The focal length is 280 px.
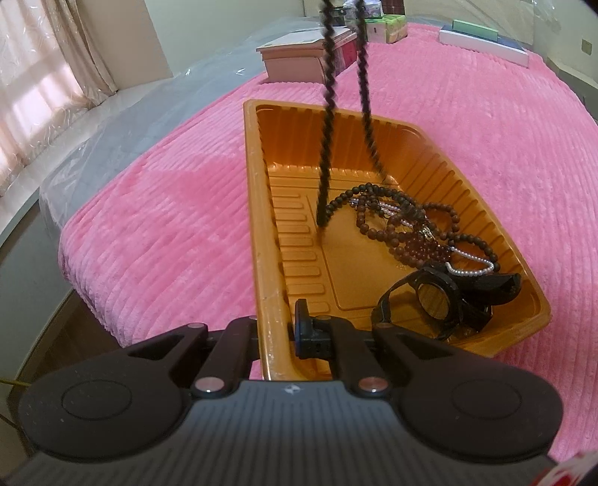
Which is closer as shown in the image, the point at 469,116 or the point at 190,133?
the point at 469,116

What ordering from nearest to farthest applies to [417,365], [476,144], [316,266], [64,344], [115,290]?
1. [417,365]
2. [316,266]
3. [115,290]
4. [476,144]
5. [64,344]

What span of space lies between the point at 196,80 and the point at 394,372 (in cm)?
96.7

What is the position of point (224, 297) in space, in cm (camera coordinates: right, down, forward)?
(-5.9, 5.0, 23.2)

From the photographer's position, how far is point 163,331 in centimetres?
21.9

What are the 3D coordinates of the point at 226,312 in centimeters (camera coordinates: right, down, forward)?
(-5.6, 6.0, 22.2)

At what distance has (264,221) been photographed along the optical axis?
138 millimetres

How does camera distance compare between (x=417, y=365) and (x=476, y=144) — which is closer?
(x=417, y=365)

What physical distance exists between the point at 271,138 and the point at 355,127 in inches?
3.38

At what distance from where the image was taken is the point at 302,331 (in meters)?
0.099

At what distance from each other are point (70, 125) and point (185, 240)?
5.303ft

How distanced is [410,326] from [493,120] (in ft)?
1.394

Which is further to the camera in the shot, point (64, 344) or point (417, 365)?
point (64, 344)

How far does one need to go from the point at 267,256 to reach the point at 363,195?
0.538ft

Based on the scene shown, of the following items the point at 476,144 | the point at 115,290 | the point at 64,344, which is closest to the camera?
the point at 115,290

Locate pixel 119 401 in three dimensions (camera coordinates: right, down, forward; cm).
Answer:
(-3.9, 3.6, 4.5)

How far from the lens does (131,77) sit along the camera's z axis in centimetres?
112.4

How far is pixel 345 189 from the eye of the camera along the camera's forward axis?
27.0 cm

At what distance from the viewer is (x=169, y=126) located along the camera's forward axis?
0.555 meters

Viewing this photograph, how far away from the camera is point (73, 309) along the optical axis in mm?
903

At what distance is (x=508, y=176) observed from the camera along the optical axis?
27.2 centimetres

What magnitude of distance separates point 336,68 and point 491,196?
470mm

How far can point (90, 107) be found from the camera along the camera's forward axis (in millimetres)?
1187
